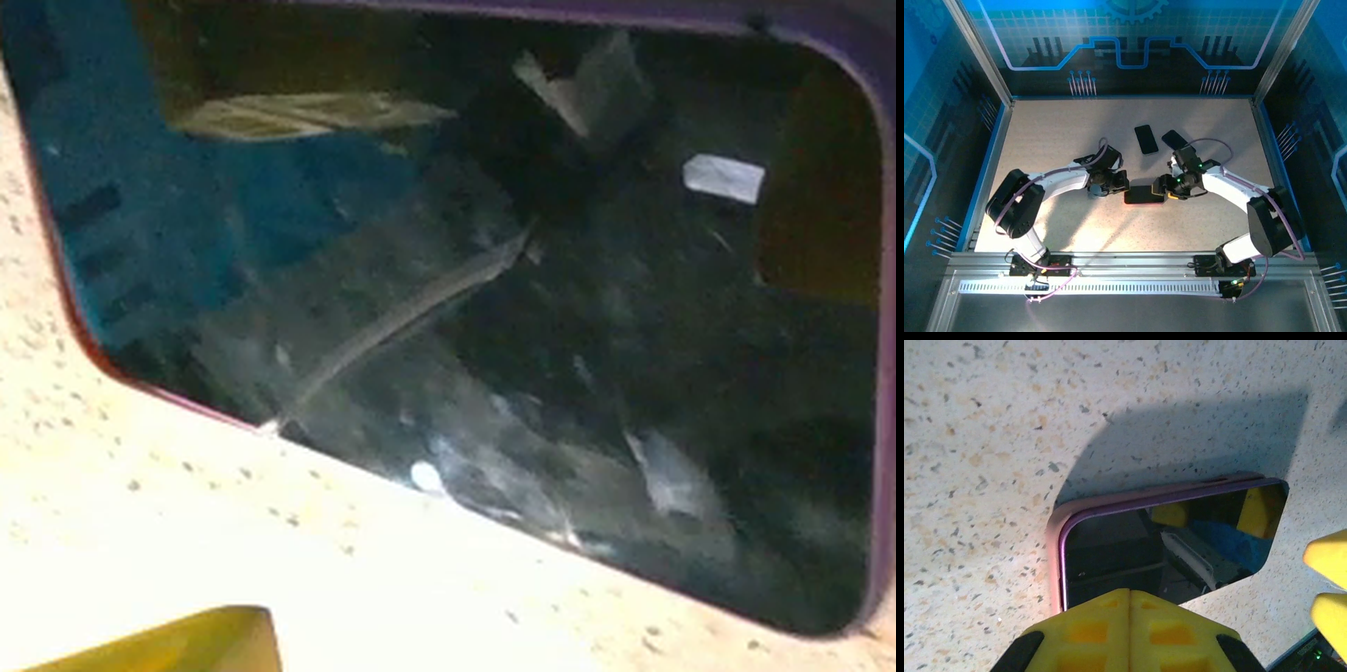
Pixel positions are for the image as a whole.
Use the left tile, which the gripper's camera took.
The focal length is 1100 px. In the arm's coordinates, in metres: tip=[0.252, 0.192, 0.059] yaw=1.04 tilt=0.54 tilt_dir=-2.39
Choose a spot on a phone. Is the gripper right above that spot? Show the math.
Phone: pixel (463, 286)
Where the gripper would land: (785, 471)
Error right in the image ≈ -0.045 m
Error up in the image ≈ 0.015 m
Image right, in the arm's axes = (cos(yaw), sin(yaw)) = (cos(1.04), sin(1.04)) = (0.506, 0.862)
Image up, in the arm's axes = (-sin(yaw), cos(yaw)) = (-0.862, 0.506)
Move = error right × image right + error up × image up = -0.045 × (0.506, 0.862) + 0.015 × (-0.862, 0.506) = (-0.036, -0.031) m
Goal = tip + move = (0.252, 0.192) + (-0.036, -0.031) = (0.216, 0.161) m
Distance to move = √((-0.036)² + (-0.031)²) = 0.048 m
Lined up (within 0.02 m)? 0.048 ≥ 0.02, so no
